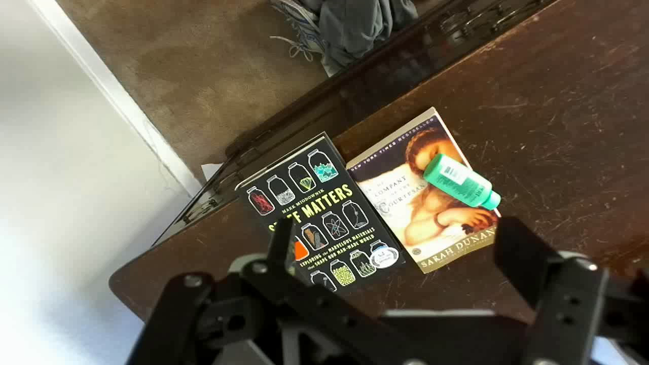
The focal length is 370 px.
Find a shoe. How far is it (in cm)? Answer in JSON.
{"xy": [300, 16], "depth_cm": 108.5}
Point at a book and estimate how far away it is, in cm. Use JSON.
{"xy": [442, 228], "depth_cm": 51.3}
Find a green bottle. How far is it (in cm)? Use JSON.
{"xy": [449, 175], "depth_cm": 44.7}
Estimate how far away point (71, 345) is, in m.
0.756
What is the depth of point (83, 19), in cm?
123.0
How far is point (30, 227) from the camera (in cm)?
80.1
